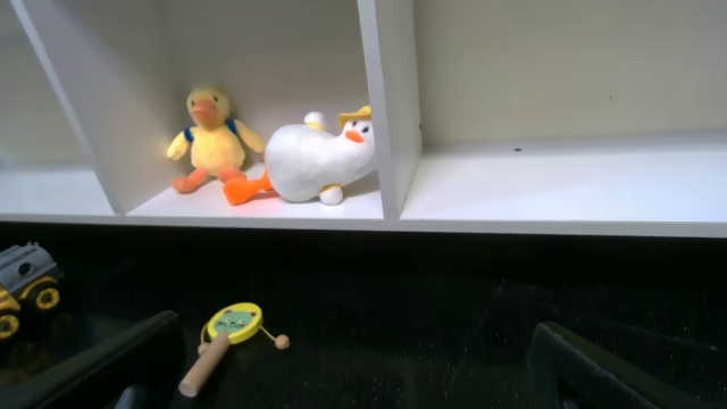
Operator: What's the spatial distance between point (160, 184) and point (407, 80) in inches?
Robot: 13 inches.
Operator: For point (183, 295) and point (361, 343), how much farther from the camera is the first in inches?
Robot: 4 inches.
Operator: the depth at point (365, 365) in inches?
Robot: 12 inches.
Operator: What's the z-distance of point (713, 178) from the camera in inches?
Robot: 12 inches.
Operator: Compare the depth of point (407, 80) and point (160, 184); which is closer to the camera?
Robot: Point (407, 80).
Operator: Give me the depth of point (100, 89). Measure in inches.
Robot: 15 inches.
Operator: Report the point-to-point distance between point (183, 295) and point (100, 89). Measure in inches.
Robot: 9 inches.
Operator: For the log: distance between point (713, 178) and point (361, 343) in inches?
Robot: 13 inches.
